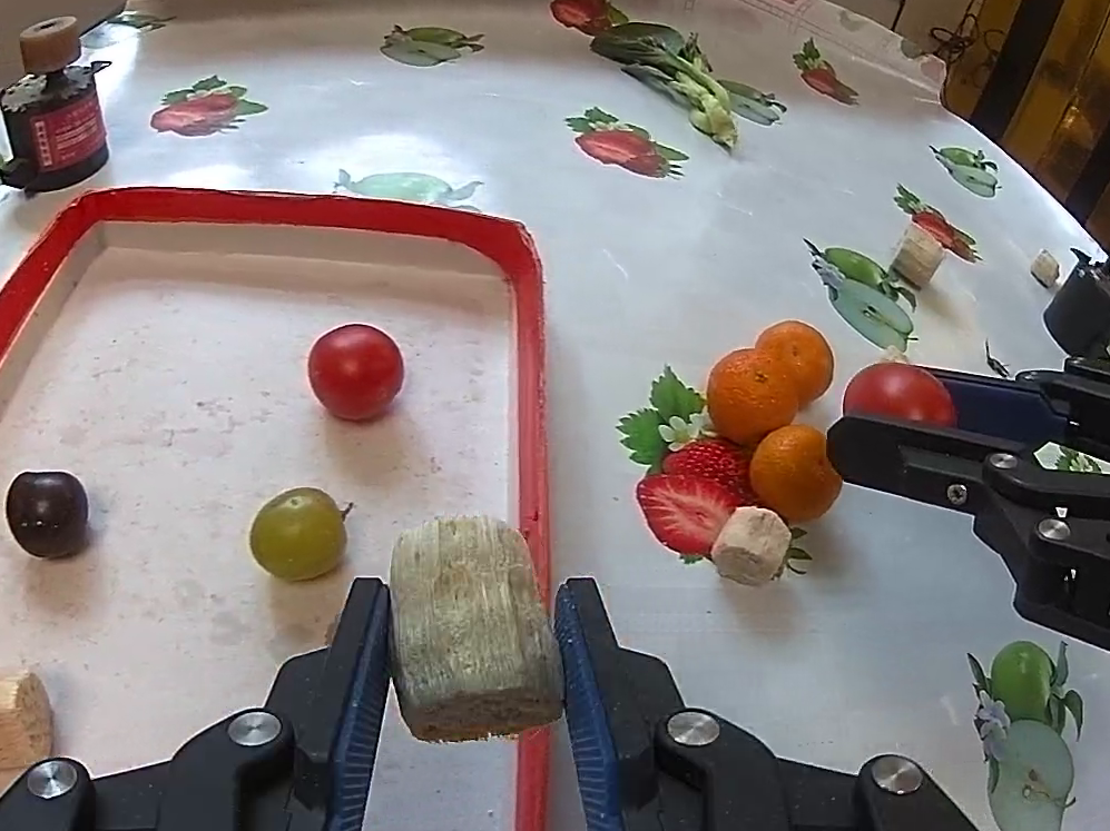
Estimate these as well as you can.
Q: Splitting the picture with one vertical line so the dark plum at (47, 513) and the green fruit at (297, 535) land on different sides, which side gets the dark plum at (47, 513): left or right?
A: Left
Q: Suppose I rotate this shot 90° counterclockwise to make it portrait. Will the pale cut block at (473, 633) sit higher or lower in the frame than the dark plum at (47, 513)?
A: Higher
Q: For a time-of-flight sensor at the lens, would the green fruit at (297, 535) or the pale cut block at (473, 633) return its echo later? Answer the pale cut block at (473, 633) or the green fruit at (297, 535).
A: The green fruit
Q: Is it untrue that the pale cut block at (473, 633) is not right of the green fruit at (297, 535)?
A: Yes
